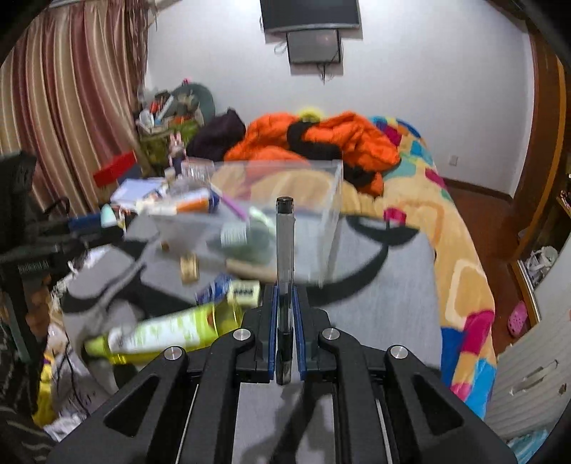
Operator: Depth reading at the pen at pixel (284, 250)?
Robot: 0.093 m
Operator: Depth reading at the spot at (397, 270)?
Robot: 0.231 m
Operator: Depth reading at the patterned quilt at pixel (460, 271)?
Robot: 0.359 m
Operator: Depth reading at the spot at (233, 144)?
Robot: 1.092 m
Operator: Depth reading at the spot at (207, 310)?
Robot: 0.190 m
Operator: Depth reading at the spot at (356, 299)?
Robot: 0.217 m
